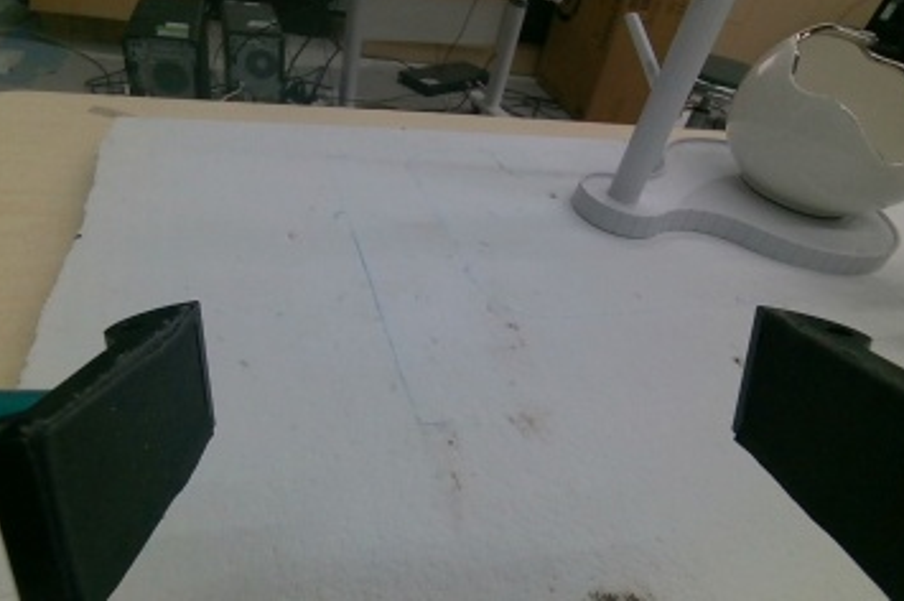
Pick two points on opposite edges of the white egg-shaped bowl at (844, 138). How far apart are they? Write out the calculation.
Physical size ~ 12.3 cm
Edge pixels: (760, 62), (902, 197)
Size in the image = sqrt((902 - 760)**2 + (197 - 62)**2) = 196 px
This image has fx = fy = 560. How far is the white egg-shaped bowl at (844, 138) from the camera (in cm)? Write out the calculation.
Depth = focal length * physical size / size in the image = 560 * 12.3 / 196 = 35.1 cm
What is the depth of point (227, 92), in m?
1.555
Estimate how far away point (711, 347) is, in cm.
27.3
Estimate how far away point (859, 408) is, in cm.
7.1
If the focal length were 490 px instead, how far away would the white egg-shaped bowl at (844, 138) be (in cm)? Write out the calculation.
Depth = focal length * physical size / size in the image = 490 * 12.3 / 196 = 30.8 cm
